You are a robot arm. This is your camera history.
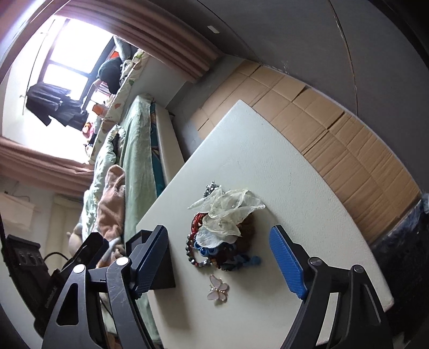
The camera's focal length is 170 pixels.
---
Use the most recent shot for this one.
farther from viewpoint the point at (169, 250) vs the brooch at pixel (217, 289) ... the point at (169, 250)
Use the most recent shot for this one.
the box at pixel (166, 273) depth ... 26.3 cm
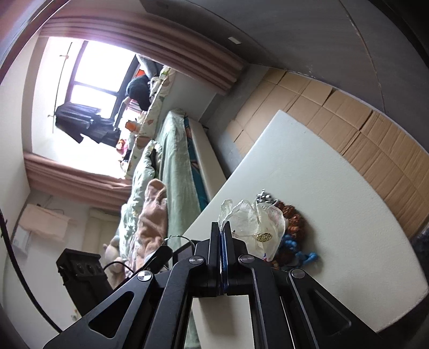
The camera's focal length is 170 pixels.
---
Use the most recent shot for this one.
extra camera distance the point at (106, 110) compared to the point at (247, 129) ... 95.2 cm
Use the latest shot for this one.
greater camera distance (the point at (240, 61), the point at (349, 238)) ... the point at (240, 61)
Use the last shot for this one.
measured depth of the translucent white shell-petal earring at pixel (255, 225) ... 13.6 cm
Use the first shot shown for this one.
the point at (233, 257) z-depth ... 17.9 cm
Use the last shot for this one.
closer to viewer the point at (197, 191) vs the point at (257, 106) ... the point at (197, 191)
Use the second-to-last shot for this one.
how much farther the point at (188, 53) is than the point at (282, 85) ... 35.1 cm
